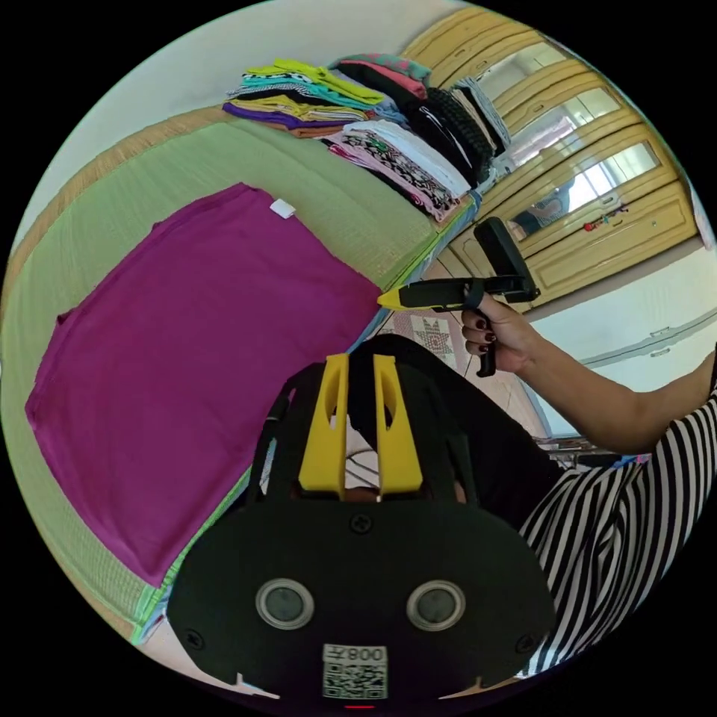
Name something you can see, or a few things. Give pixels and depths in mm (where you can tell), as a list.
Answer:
- striped sleeve (621,537)
- purple t-shirt (187,358): 208 mm
- wooden wardrobe (597,217)

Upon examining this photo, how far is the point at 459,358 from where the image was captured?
141.9 cm

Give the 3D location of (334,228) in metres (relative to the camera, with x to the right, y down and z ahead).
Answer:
(-0.054, -0.279, 0.376)

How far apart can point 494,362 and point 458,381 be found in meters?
0.073

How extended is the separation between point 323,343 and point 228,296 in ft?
0.490

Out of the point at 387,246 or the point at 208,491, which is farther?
the point at 387,246

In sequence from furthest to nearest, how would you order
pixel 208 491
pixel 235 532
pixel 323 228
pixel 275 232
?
pixel 323 228 > pixel 275 232 > pixel 208 491 > pixel 235 532

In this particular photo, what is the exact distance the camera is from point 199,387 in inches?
8.22

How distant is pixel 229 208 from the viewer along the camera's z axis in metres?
0.261

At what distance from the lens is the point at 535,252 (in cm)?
103.9

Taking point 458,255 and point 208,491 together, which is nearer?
point 208,491

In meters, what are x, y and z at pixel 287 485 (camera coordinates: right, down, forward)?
(-0.024, 0.040, 0.060)

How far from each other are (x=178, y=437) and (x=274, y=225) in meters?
0.342

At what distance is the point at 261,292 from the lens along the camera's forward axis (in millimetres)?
266

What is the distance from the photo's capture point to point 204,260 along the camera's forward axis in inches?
9.33

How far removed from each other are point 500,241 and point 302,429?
294mm

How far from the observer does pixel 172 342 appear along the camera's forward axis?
0.202 metres

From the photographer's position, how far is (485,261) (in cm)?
134.8
